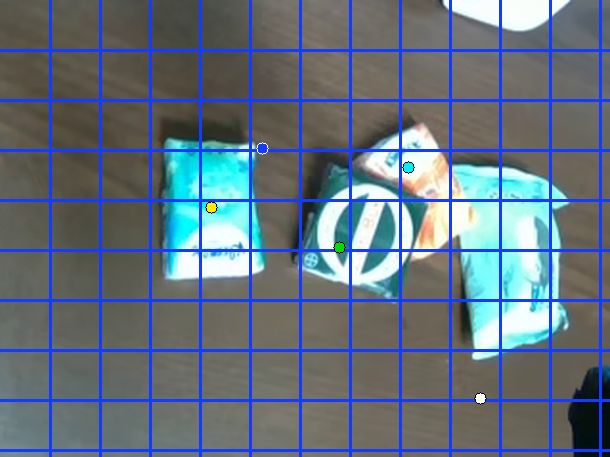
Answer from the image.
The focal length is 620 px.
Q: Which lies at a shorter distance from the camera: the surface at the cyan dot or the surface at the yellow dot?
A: surface at the yellow dot
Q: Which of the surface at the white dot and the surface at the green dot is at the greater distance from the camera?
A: surface at the white dot
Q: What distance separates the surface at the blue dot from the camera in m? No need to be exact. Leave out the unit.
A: 0.38
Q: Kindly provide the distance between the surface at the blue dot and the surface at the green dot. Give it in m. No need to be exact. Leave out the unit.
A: 0.08
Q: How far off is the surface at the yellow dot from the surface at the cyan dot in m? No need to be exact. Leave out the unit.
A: 0.13
